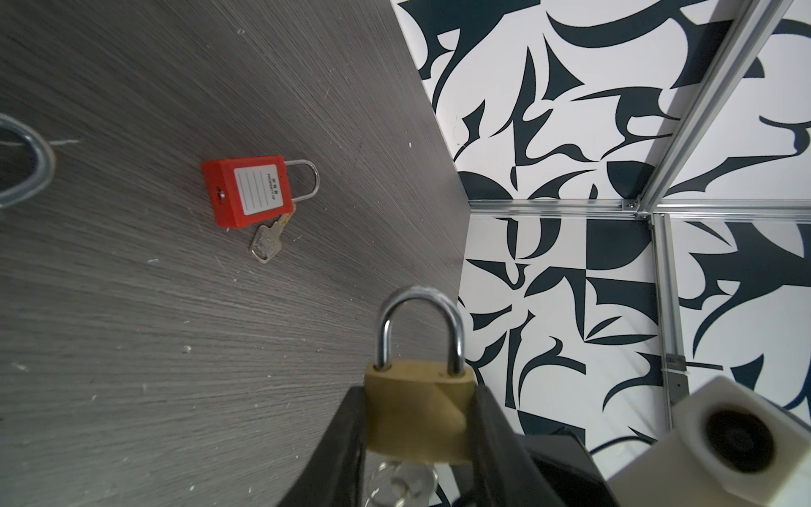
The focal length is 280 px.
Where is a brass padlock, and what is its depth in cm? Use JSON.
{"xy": [418, 393], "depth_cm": 8.6}
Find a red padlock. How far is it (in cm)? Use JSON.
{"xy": [249, 185], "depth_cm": 18.0}
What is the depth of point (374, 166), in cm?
34.8
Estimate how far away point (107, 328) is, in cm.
13.9
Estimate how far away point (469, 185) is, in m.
0.788
